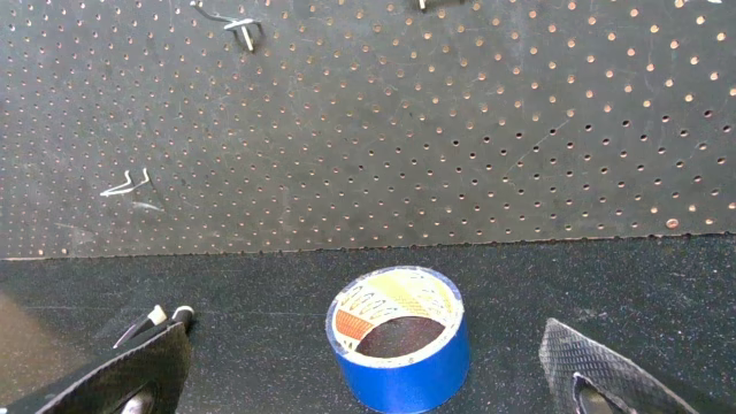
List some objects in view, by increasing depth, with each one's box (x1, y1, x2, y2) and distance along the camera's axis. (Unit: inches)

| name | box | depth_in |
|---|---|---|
| blue tape roll | [327, 267, 470, 413] | 8.6 |
| metal pegboard hook | [190, 1, 262, 52] | 13.0 |
| black pegboard | [0, 0, 736, 258] | 16.1 |

